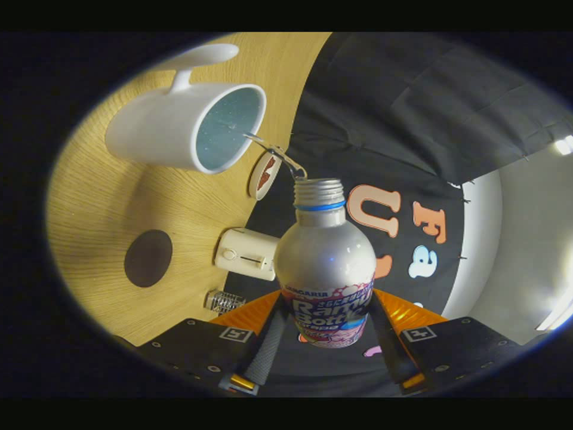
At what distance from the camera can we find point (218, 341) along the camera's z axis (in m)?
0.069

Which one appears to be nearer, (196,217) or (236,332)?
(236,332)

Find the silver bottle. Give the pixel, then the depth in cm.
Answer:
(326,263), 9.5 cm

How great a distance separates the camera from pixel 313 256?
0.319 feet

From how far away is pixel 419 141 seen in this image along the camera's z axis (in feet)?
2.104

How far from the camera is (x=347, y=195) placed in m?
0.792

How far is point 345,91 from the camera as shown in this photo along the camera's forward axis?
549 millimetres

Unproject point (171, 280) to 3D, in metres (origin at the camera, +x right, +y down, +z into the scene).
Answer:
(-0.196, 0.116, 0.265)

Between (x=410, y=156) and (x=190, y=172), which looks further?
(x=410, y=156)

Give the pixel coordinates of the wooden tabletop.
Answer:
(97, 203)

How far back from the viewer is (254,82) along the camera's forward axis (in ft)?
0.740

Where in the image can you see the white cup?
[174, 128]

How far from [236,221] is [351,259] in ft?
1.637

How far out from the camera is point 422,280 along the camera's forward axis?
71.2cm

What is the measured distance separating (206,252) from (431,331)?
1.393 ft

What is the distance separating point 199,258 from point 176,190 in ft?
0.681

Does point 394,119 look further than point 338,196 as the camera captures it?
Yes

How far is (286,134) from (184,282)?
2.028 feet

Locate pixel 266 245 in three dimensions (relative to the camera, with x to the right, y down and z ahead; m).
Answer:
(-0.051, 0.086, 0.478)

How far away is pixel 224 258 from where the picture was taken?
0.451m

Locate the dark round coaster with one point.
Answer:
(148, 258)
